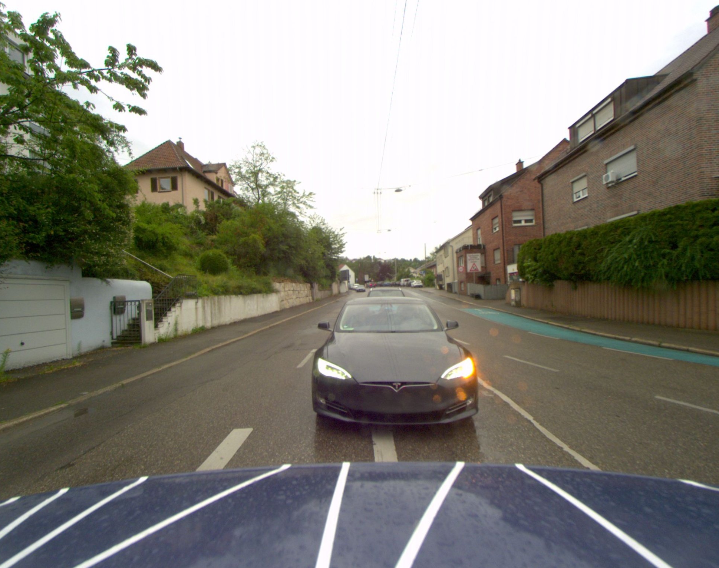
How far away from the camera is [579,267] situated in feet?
47.8

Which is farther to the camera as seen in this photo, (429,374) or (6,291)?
(6,291)

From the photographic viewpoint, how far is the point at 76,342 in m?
9.20

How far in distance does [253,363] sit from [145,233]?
9.78 m

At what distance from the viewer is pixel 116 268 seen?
9.63 meters

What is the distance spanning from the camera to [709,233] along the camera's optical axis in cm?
1038

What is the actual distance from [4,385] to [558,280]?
20.0 m

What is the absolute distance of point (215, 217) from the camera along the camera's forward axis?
24942 millimetres

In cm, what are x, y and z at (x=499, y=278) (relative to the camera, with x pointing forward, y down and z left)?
(3151, -41, -1271)

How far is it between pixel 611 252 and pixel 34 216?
17514 millimetres

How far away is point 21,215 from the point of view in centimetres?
722

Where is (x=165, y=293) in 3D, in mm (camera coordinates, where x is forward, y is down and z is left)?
(11474, 343, 6773)

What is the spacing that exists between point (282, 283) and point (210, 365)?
19.1 meters

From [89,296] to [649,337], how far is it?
55.5 feet

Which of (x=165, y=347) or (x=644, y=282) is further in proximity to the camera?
(x=644, y=282)

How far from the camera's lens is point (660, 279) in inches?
450

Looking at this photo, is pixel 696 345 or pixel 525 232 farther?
pixel 525 232

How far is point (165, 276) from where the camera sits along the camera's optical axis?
1370 cm

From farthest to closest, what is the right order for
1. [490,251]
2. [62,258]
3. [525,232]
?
[490,251] → [525,232] → [62,258]

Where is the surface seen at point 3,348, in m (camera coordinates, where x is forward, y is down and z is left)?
(7.25, 1.46, 8.04)

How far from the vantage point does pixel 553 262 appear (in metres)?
16.1

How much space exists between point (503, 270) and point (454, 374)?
28.7m

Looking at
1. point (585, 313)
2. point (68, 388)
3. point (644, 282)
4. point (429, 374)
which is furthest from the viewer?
point (585, 313)
